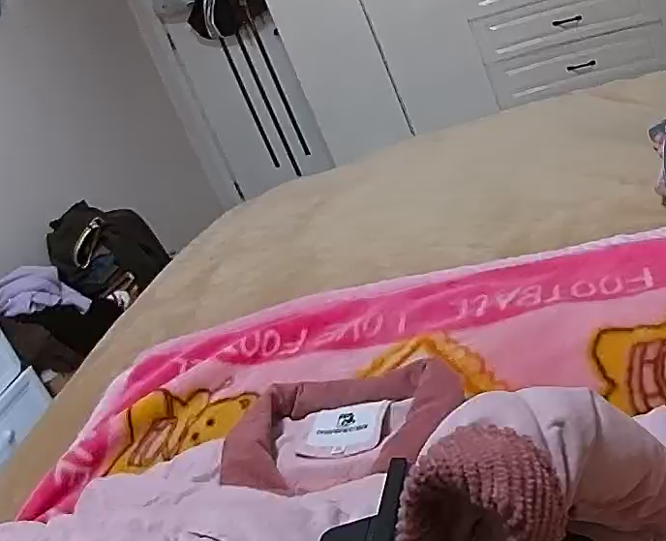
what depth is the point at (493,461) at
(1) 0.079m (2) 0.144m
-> 1
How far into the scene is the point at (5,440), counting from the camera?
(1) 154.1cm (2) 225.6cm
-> 1
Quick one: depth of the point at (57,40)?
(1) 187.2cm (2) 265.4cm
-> 2
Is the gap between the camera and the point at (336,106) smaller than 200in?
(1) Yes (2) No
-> 1
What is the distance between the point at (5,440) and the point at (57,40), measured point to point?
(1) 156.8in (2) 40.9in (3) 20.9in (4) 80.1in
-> 4
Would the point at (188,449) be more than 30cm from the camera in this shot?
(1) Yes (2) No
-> 1
